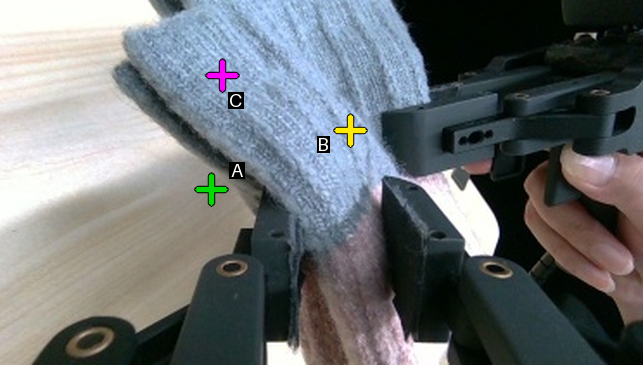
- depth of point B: 0.100 m
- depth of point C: 0.089 m
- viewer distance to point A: 0.214 m
